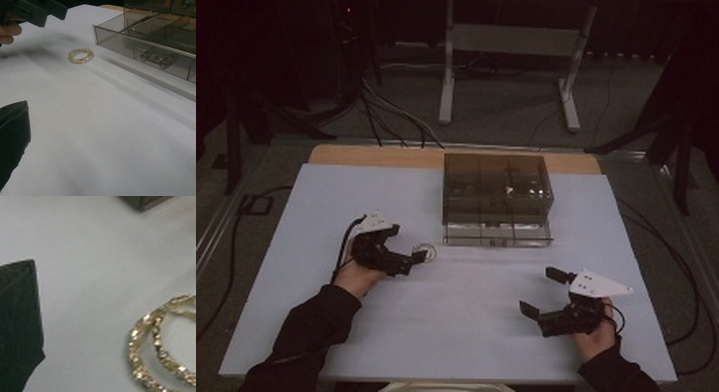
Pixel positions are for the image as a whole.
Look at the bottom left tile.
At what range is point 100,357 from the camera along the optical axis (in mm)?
159

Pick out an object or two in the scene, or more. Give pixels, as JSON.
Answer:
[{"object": "gold hoop earrings", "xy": [191, 349]}]

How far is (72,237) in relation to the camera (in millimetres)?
197

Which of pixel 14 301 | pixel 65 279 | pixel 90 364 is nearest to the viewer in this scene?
pixel 14 301

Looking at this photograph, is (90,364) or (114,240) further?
(114,240)

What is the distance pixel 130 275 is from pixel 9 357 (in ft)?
0.35

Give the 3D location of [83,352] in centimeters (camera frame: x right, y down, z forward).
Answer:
(-0.5, 2.3, 16.0)

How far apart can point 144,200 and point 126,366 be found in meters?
0.09

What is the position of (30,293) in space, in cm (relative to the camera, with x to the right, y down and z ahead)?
(-1.4, 0.0, 8.8)

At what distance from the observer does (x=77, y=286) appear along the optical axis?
7.06 inches

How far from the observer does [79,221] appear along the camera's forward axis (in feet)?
0.66

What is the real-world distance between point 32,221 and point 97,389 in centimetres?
9.4

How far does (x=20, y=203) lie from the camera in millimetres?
209

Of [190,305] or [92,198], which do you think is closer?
[190,305]

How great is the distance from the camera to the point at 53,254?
0.19 metres

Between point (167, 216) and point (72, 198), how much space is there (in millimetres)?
52

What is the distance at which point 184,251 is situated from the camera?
192 mm

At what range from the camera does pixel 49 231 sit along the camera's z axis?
19.8 centimetres
